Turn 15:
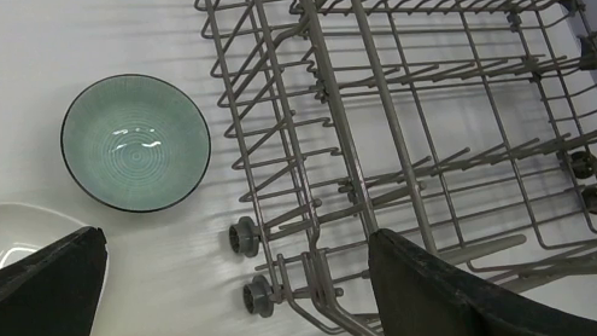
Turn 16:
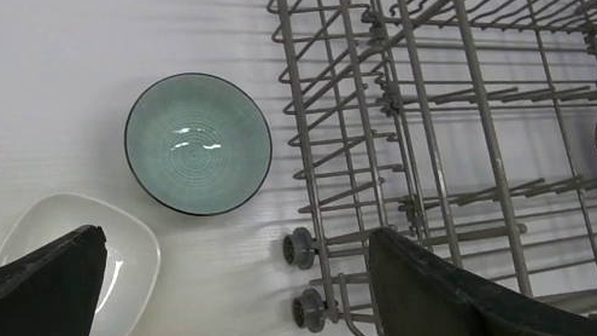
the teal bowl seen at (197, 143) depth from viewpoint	386 mm
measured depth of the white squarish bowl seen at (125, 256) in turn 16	360 mm
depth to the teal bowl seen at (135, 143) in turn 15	390 mm
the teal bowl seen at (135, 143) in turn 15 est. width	113 mm
